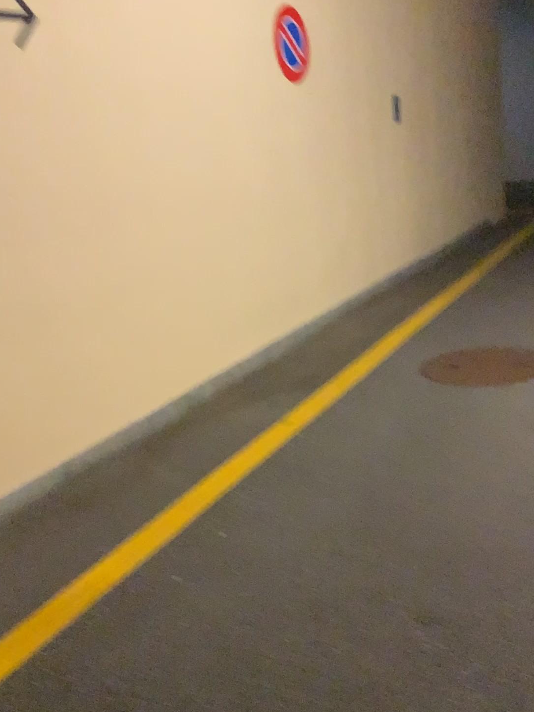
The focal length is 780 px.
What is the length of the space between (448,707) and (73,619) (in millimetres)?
1247

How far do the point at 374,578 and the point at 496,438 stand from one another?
128cm

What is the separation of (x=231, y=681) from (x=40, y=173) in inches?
93.5

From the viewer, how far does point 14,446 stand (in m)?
3.45

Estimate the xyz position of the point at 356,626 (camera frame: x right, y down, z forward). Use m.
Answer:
(0.27, 0.82, 2.35)

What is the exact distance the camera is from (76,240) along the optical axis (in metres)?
3.74

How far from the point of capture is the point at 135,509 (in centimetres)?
335

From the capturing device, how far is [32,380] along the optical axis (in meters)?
3.52

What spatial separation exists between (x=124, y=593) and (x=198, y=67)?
3114mm

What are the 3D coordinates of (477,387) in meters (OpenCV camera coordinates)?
(1.17, 0.17, 4.32)

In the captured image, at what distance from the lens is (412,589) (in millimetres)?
2498

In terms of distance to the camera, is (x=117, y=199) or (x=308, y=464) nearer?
(x=308, y=464)

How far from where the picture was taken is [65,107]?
3.65m

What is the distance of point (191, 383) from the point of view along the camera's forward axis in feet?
15.1

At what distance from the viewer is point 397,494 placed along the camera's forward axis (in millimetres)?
3175

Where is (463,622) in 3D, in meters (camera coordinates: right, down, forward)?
(0.58, 0.79, 2.30)

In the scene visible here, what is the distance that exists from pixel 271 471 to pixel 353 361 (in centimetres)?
160

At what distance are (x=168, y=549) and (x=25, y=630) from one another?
2.01 feet

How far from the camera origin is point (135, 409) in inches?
165
